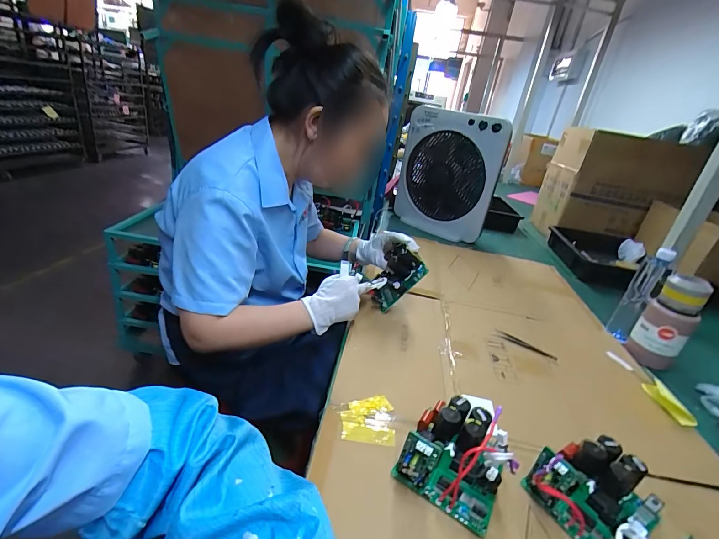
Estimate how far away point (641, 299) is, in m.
0.797
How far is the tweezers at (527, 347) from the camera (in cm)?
75.8
